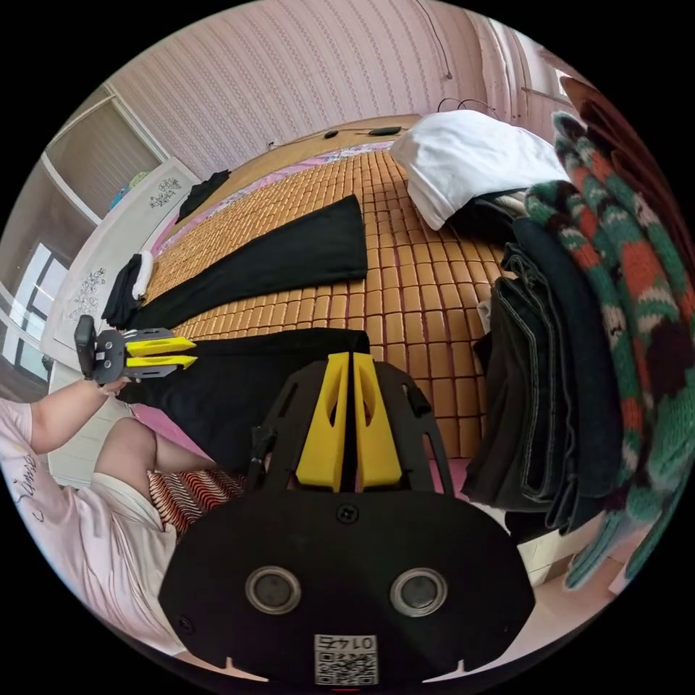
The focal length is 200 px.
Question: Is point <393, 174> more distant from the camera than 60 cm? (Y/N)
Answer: N

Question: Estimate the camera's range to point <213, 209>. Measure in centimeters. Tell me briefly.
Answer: Measured from the camera, point <213, 209> is 64.5 cm away.

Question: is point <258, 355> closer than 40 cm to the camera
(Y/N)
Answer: Y

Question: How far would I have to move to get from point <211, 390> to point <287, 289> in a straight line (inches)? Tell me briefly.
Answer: The distance separating point <211, 390> and point <287, 289> is roughly 7.2 in.

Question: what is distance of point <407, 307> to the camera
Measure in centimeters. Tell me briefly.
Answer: In camera coordinates, point <407, 307> has a depth of 20.8 cm.

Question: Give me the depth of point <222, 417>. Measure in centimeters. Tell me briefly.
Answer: From the lens, point <222, 417> is about 23.1 cm away.

